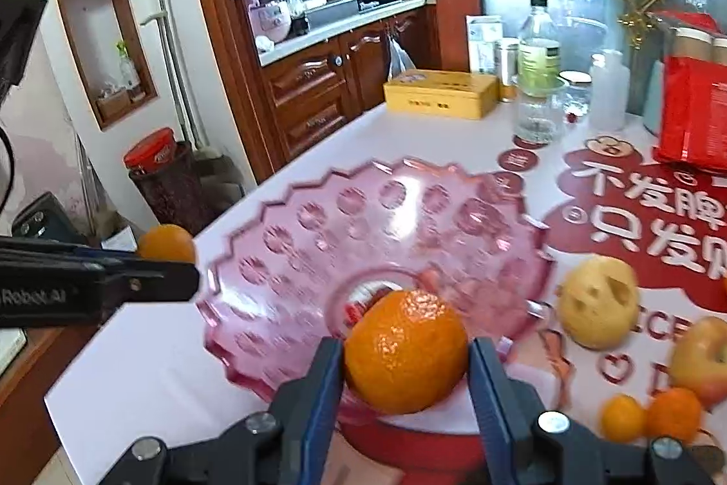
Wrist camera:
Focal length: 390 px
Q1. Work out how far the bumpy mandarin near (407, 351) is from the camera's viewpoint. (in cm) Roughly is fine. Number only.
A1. 11

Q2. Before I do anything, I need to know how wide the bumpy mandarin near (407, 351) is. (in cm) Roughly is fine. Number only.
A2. 4

